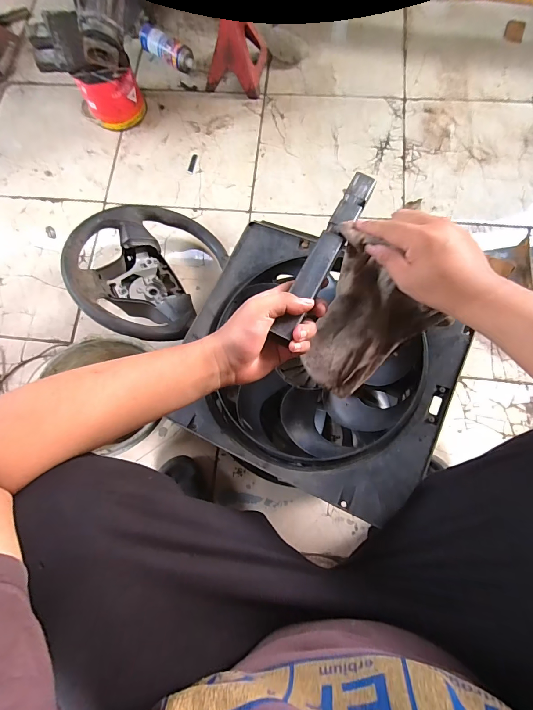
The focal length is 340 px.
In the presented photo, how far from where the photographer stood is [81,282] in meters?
0.667

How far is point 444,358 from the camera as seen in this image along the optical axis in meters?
0.568

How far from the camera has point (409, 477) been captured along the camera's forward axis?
515 mm

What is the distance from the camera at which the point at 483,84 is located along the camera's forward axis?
93.4cm

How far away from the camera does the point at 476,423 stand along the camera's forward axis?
75.5 centimetres

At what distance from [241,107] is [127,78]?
0.967 ft

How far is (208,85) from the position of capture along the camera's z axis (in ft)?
3.133

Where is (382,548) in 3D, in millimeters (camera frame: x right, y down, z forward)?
(137, 228, 404)

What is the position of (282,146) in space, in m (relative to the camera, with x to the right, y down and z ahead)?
(0.042, -0.569, 0.930)

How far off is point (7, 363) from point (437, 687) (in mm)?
966

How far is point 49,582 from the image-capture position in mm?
267

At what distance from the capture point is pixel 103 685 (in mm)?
275

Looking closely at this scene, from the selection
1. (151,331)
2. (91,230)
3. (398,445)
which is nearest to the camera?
(398,445)

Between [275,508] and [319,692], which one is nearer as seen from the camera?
[319,692]

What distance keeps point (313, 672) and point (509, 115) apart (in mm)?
1262

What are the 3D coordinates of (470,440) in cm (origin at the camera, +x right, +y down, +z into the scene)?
(43.8, 18.4, 73.2)

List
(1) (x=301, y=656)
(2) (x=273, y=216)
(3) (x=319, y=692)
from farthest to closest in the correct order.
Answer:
(2) (x=273, y=216) > (1) (x=301, y=656) > (3) (x=319, y=692)

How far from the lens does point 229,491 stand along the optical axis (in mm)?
736

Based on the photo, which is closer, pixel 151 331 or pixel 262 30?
pixel 151 331

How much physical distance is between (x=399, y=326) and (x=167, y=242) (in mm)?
647

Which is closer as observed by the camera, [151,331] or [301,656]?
[301,656]

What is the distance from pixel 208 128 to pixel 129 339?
0.667 meters

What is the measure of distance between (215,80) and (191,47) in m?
0.178
